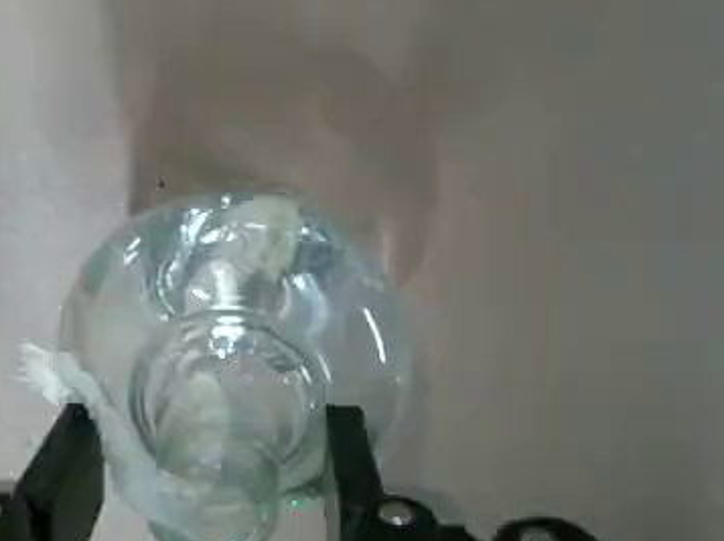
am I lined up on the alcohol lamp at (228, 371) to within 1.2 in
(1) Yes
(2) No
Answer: (1) Yes
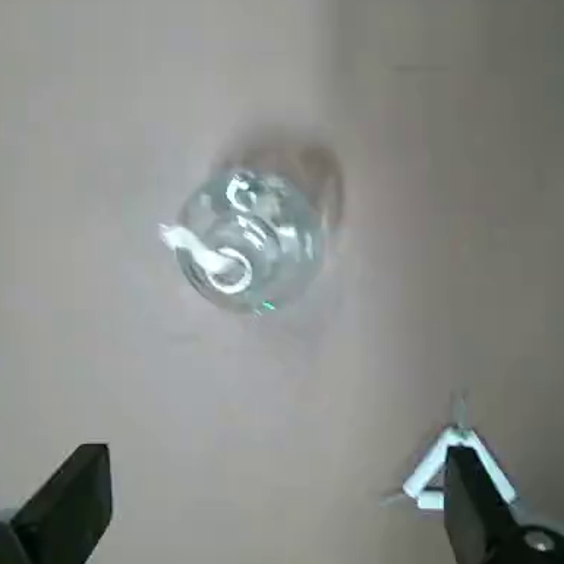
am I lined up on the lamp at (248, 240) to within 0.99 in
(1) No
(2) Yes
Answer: (1) No
